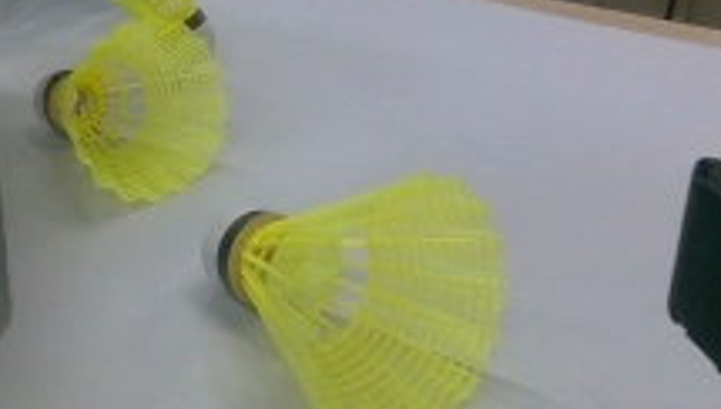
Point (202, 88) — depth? 10.8 inches
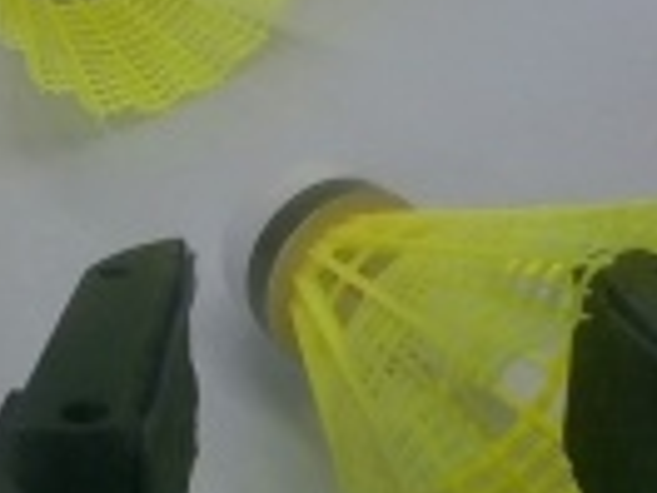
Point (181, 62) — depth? 8.2 inches
